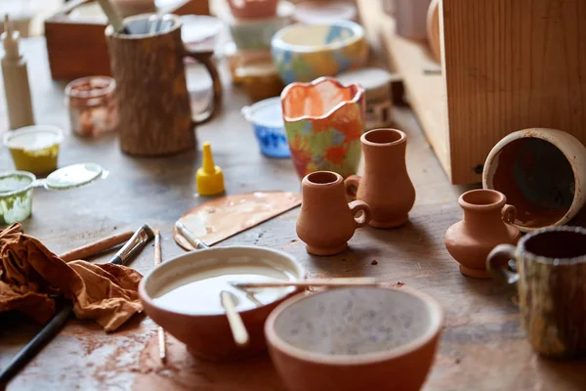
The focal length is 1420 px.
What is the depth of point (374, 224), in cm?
137.0
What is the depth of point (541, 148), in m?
1.382
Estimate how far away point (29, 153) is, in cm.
154.4
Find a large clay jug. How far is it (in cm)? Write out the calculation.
Pixel: (384, 178)
Edge pixels: (381, 129), (388, 227)
Span in pixels = √((388 − 381)² + (227 − 129)²) = 98 px
Physical span ≈ 9.3 cm
Depth = focal length × physical span / span in pixels = 1420 × 9.3 / 98 = 134.8 cm
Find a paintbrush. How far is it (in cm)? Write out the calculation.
Pixel: (309, 282)
Edge pixels: (230, 284), (379, 281)
Span in pixels = √((379 − 230)² + (284 − 281)²) = 149 px
Physical span ≈ 11.8 cm
Depth = focal length × physical span / span in pixels = 1420 × 11.8 / 149 = 112.5 cm
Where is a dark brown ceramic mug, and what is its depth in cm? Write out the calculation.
Pixel: (156, 86)
Edge pixels: (146, 15), (166, 153)
Span in pixels = √((166 − 146)² + (153 − 15)²) = 139 px
Physical span ≈ 15.4 cm
Depth = focal length × physical span / span in pixels = 1420 × 15.4 / 139 = 157.3 cm
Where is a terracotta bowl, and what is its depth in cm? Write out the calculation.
Pixel: (207, 319)
Edge pixels: (150, 317), (303, 274)
Span in pixels = √((303 − 150)² + (317 − 274)²) = 159 px
Physical span ≈ 13.1 cm
Depth = focal length × physical span / span in pixels = 1420 × 13.1 / 159 = 117.0 cm
